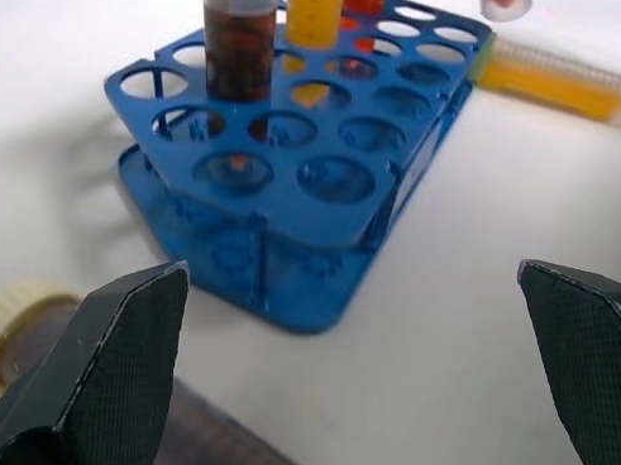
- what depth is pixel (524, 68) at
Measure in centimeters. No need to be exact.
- Its depth is about 35cm.
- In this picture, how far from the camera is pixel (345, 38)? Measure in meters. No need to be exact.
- It's about 0.28m away.
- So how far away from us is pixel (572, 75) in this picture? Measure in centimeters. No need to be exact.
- Depth: 35cm.
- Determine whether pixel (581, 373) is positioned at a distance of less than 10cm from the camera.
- yes
